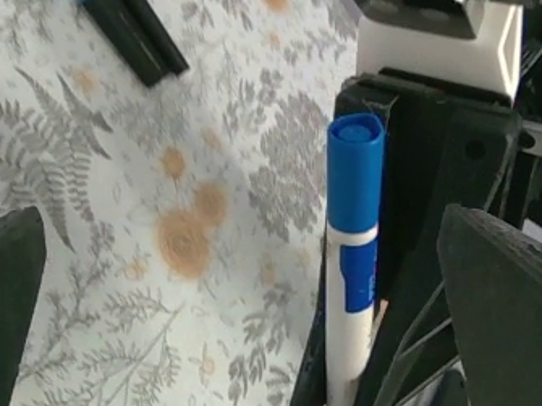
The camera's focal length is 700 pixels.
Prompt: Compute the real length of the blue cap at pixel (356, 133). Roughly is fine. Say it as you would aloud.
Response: Three centimetres.

